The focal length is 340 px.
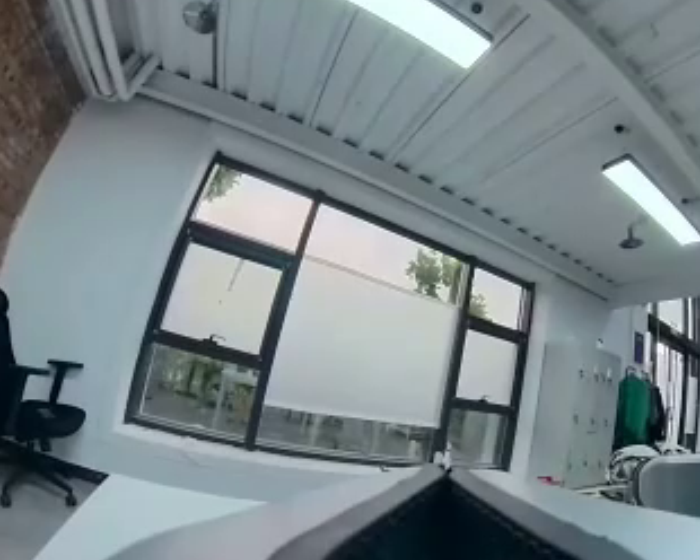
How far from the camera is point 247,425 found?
8.267 ft

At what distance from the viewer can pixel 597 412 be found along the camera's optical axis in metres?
2.619

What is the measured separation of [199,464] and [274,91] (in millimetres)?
2648

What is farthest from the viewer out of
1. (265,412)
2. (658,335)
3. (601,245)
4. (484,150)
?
(658,335)

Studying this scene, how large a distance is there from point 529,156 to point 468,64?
1.163 meters

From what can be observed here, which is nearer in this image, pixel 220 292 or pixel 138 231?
pixel 138 231

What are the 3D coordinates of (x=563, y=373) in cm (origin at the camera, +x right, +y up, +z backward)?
(202.3, -90.6, -275.1)

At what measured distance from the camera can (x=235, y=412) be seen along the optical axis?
253.4 centimetres

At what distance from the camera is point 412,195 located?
2863 mm

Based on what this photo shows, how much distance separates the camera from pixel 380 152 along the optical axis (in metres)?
2.766

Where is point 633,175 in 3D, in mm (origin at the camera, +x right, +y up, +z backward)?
(1577, 654, -1479)

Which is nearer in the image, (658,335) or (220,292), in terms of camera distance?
(220,292)

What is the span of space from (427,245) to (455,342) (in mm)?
1003

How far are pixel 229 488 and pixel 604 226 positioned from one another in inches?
149.98

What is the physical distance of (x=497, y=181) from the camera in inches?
102.68

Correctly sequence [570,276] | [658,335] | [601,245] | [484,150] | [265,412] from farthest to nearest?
[658,335]
[570,276]
[601,245]
[265,412]
[484,150]

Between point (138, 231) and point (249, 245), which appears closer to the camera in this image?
point (138, 231)

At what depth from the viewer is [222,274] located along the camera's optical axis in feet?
8.826

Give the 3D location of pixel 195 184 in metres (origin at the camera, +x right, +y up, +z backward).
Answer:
(-1.189, 0.726, -2.580)

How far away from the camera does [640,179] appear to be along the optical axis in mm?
1482

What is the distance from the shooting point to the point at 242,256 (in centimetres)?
275.5

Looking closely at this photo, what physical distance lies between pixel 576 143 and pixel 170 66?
9.911 ft

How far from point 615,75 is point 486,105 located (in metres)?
0.858
